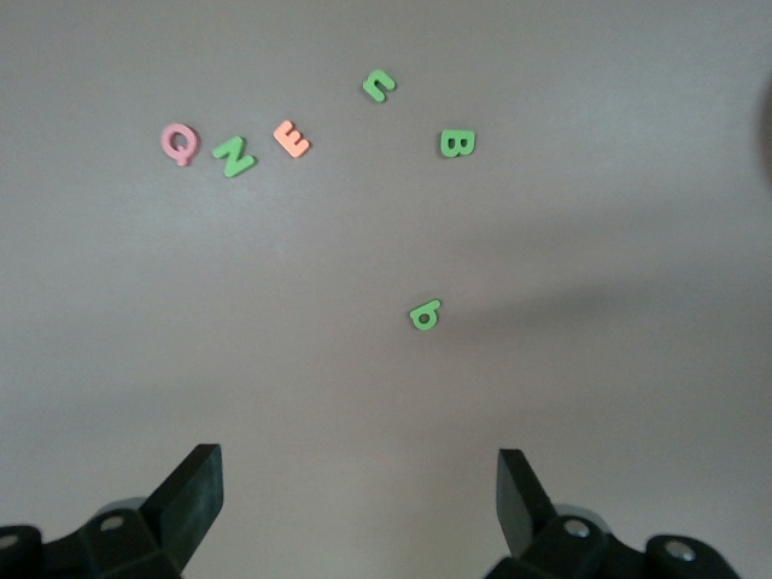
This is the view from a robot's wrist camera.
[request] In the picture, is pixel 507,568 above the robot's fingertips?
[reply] no
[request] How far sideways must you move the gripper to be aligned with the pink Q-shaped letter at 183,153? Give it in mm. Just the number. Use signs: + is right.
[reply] -194
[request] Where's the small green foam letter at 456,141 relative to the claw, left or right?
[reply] right
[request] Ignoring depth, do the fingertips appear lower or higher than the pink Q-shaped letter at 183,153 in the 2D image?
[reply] lower
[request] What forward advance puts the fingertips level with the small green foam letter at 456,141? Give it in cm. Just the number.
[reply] 30.8
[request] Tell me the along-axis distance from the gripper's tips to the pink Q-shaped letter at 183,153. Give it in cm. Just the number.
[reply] 31.3
